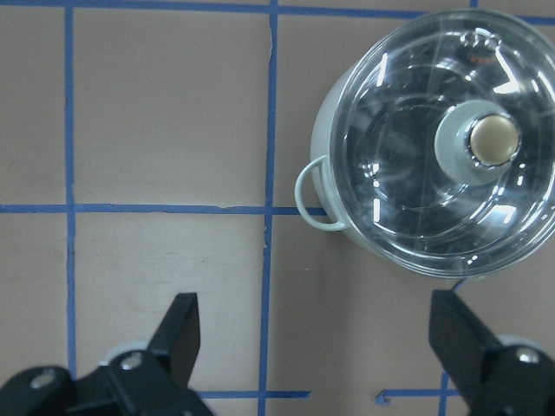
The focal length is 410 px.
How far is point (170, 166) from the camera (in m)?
0.486
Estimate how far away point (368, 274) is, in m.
0.509
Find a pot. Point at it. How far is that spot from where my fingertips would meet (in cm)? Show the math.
Where the fingertips would meet: pixel (313, 305), depth ≈ 15.9 cm
Pot: pixel (430, 166), depth ≈ 44.1 cm
Forward = object depth - fingertip depth = 44.1 - 15.9 = 28.2 cm
Right of the fingertips ≈ 14.7 cm
Down from the fingertips ≈ -8.2 cm
Straight-line distance = sqrt(forward^2 + right^2 + down^2) = sqrt(28.2^2 + 14.7^2 + (-8.2)^2) = 32.8 cm
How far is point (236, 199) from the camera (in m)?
0.493
